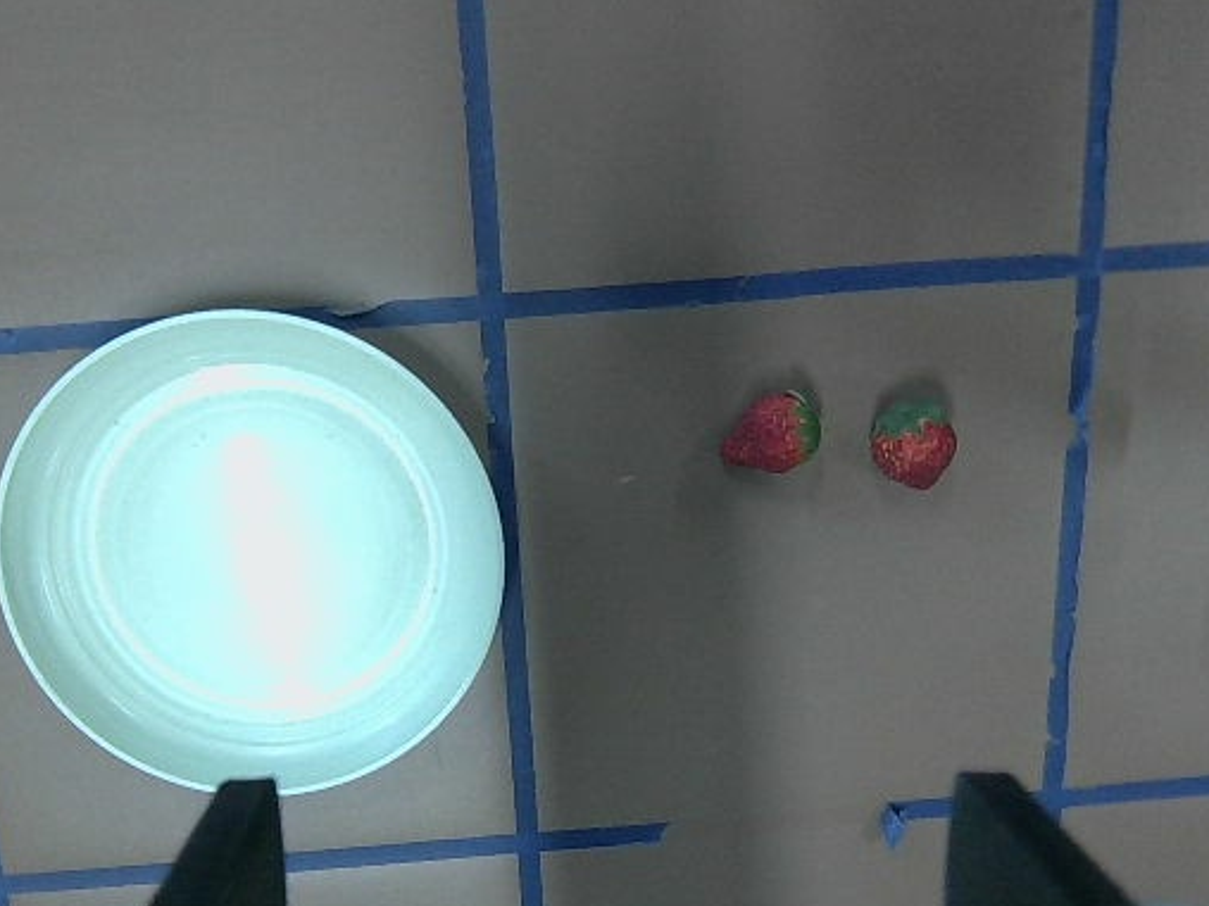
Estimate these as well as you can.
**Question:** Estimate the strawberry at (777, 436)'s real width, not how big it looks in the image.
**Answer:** 3.3 centimeters

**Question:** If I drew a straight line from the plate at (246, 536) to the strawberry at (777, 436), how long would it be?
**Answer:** 21.4 centimeters

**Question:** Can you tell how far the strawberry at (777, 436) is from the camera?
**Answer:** 42.7 centimeters

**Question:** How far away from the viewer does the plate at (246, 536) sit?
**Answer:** 45.0 centimeters

